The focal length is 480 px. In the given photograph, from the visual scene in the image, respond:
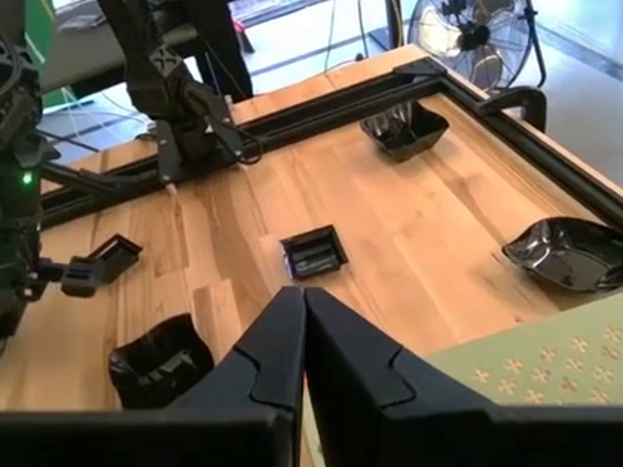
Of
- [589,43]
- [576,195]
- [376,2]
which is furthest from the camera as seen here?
[376,2]

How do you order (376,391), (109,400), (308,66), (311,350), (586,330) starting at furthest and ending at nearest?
(308,66)
(109,400)
(586,330)
(311,350)
(376,391)

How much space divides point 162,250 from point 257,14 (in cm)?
333.3

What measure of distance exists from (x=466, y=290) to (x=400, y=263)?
0.068 m

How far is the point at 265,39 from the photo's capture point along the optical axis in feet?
10.965

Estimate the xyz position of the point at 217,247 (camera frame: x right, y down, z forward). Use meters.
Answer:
(-0.113, 0.017, 0.569)

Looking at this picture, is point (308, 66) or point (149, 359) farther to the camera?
point (308, 66)

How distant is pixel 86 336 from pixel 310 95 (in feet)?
1.640

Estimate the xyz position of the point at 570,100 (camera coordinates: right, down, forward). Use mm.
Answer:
(1099, -572, 2159)

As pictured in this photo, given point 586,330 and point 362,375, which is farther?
point 586,330

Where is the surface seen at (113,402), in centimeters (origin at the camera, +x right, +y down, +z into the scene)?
(-18.5, 15.8, 43.6)

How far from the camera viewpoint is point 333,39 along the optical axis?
3088 mm

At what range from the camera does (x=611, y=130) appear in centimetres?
196.0

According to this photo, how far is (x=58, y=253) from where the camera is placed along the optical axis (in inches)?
24.47

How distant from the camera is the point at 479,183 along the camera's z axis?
560mm

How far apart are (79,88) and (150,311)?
706 millimetres

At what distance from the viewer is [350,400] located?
0.069 meters

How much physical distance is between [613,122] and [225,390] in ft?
7.569

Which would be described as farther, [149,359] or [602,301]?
[149,359]

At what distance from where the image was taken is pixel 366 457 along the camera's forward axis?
6.4 centimetres

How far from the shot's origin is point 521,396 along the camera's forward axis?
8.73 inches

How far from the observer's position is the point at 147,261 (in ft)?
1.886

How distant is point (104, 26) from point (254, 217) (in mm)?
915
